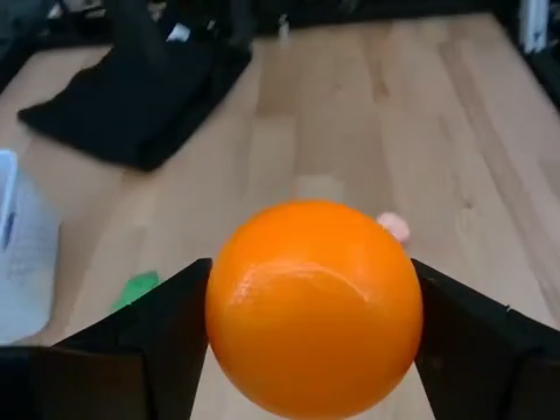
The distance separating the orange from the fingertips is 3.5 centimetres.
